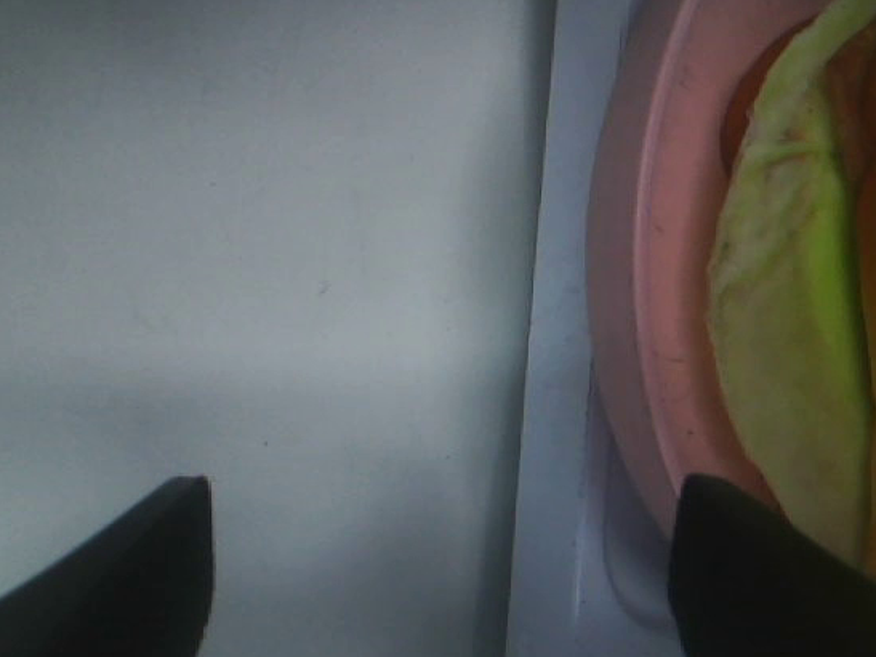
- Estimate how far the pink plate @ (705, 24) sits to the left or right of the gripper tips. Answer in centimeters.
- 6.1 centimeters to the right to line up with the pink plate @ (705, 24).
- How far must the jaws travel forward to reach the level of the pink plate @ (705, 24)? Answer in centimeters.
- 9.4 centimeters or so.
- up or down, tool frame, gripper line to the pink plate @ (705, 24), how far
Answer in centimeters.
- Looks like 7.1 centimeters up.
